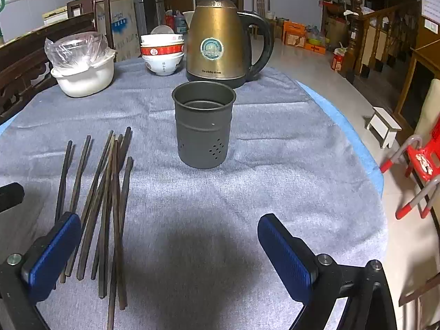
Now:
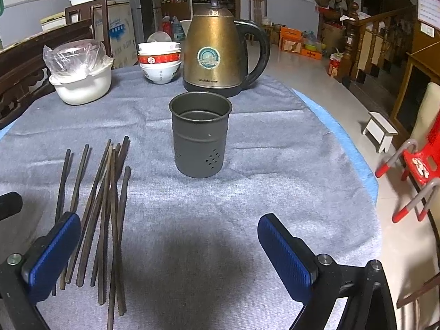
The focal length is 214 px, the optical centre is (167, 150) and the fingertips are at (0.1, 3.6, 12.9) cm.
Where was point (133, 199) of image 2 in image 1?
[136, 190]
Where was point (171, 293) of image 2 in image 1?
[174, 286]
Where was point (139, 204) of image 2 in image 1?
[141, 195]
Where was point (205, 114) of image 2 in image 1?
[208, 104]
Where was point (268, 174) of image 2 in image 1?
[273, 165]
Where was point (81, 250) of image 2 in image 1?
[82, 242]
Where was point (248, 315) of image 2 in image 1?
[253, 309]
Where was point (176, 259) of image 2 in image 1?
[180, 250]
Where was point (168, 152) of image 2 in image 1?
[171, 142]
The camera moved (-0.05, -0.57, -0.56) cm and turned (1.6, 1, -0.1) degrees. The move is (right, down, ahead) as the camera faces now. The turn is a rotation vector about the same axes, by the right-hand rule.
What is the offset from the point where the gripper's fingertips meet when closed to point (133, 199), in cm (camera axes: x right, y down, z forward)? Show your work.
Same point in image 1: (136, 190)
Lens distortion: small
Corrected for the turn = (136, 190) rotated by (-1.6, -1, 0.1) degrees = (132, 196)
Disparity in y = 196 - 199 = -3 px, too small to triangulate
Estimated depth: about 27.9 cm
Right of the camera = (x - centre x) * depth / focal length = (133 - 167) * 27.9 / 214 = -4.4 cm
Down from the camera = (y - centre y) * depth / focal length = (199 - 150) * 27.9 / 214 = 6.4 cm
Offset = (right, down, depth) - fingertips = (-4.4, 6.4, 27.9) - (0.1, 3.6, 12.9) = (-4.5, 2.8, 15.0) cm
Between the fingers? no
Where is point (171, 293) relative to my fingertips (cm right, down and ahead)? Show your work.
Same point in image 1: (174, 286)
Lens distortion: too large to triangulate
Estimated depth: about 18.2 cm
Right of the camera: about 0.4 cm
Down from the camera: about 14.5 cm
Offset = (right, down, depth) - fingertips = (0.4, 14.5, 18.2) - (0.1, 3.6, 12.9) = (0.3, 10.9, 5.3) cm
Between the fingers? no
